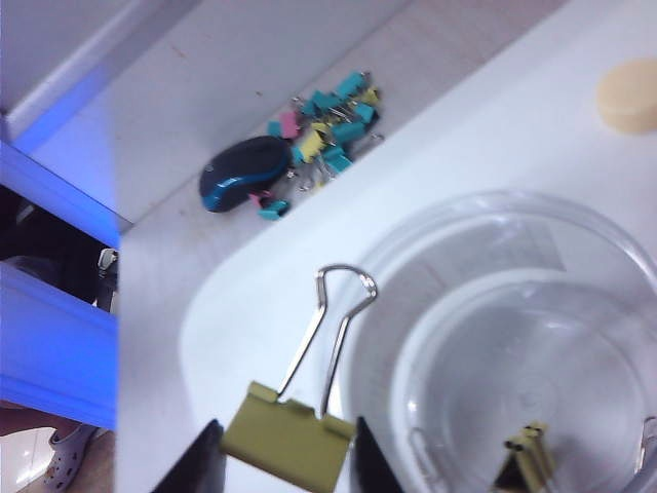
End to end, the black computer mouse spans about 0.09 meters.
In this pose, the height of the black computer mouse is 0.04 meters.
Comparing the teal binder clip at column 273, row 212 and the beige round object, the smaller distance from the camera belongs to the beige round object.
